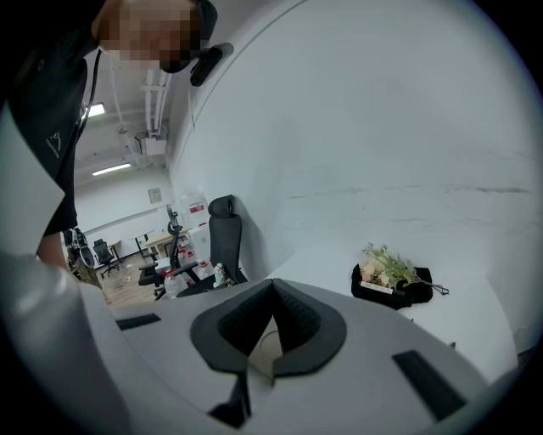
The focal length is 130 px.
Input: Relative to the camera, is point (x=362, y=276) nearer than point (x=193, y=207)?
Output: yes
Input: Relative to the camera, is point (x=346, y=170) nearer than point (x=262, y=108)?
Output: yes
Input: Relative to the camera, is point (x=168, y=178) nearer than point (x=377, y=220)?
Output: no
